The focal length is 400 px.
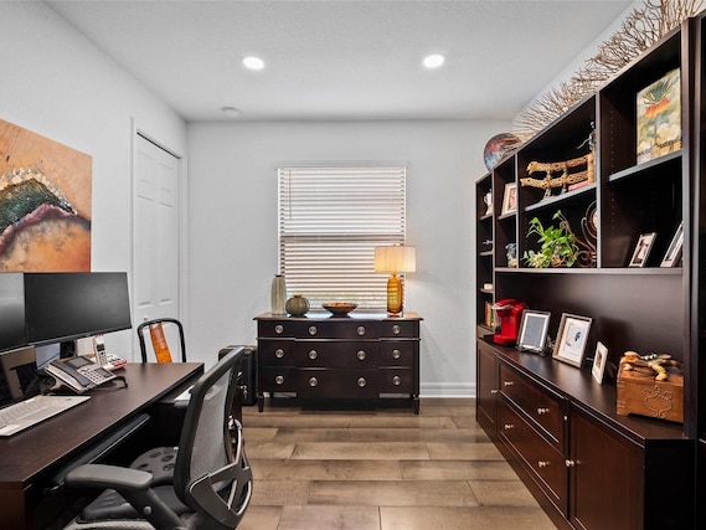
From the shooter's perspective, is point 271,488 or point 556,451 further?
point 271,488

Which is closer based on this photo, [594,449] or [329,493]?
[594,449]

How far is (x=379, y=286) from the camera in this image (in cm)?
397

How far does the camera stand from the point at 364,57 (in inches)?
108

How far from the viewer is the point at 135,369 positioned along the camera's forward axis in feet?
7.60

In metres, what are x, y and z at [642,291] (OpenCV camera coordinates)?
(1.41, 0.13, 1.97)

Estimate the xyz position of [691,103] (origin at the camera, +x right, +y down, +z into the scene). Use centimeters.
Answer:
(107, -51, 127)

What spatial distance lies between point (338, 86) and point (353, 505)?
290 cm

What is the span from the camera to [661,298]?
184 cm

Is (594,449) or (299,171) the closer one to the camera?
(594,449)

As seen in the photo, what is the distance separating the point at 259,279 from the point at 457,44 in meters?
2.66

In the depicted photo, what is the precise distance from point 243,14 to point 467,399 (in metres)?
3.62

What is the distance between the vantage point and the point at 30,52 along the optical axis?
211cm

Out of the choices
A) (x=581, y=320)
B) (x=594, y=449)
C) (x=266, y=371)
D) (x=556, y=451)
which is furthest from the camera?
(x=266, y=371)

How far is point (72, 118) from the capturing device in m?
2.44

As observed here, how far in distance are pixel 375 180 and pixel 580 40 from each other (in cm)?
197

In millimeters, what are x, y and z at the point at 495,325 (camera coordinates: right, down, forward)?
(1063, 453, 3003)

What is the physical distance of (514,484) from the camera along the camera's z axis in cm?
238

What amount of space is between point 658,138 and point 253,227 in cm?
329

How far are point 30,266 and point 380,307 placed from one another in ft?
9.00

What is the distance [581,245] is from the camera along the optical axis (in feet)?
7.40

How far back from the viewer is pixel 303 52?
2698 millimetres

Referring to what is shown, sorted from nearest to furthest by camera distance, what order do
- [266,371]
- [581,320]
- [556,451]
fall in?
[556,451]
[581,320]
[266,371]
